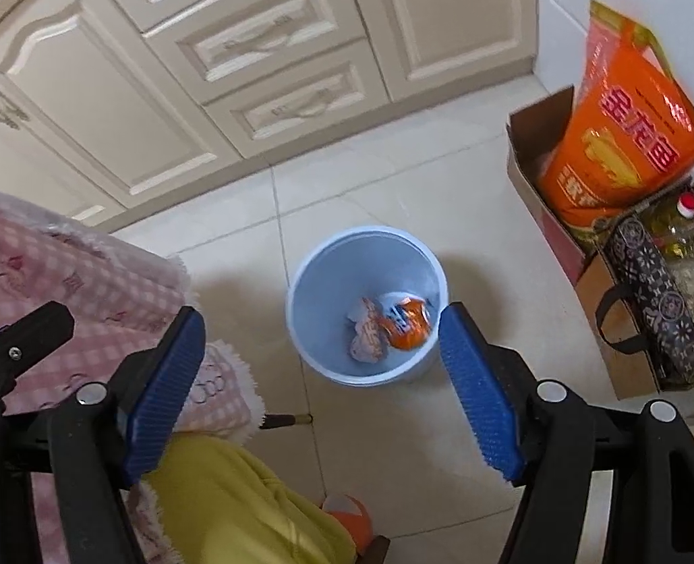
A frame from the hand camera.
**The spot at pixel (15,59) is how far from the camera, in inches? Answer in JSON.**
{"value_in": 22.0}

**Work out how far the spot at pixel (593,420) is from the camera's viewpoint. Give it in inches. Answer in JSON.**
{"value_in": 2.8}

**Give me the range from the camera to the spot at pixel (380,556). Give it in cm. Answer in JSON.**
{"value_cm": 62.8}

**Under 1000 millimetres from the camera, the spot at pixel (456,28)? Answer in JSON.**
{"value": true}

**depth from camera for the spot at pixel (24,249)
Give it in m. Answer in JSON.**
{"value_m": 0.300}

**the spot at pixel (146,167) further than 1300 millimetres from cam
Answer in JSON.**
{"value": false}

